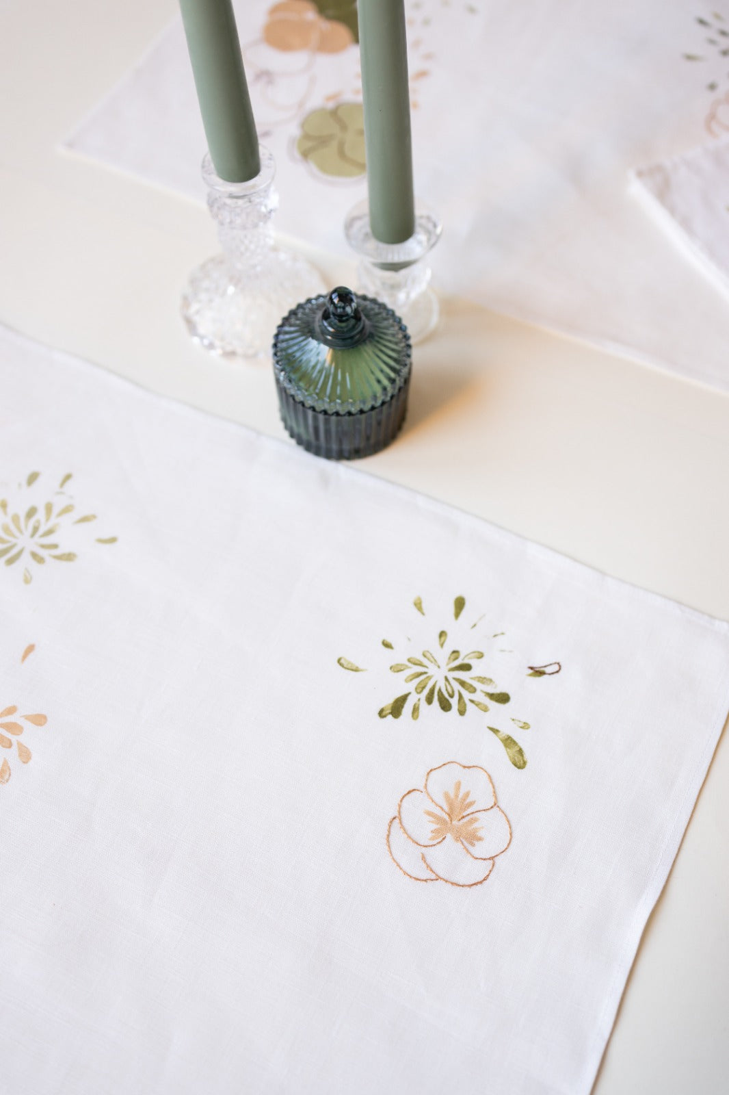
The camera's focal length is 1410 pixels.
farthest of the green ribbed glass jar located at (342, 374) and the spot at (561, 111):
the spot at (561, 111)
the spot at (453, 328) distance to camera:
78 centimeters
distance camera to the clear glass candlestick holder located at (245, 269):
76 centimeters
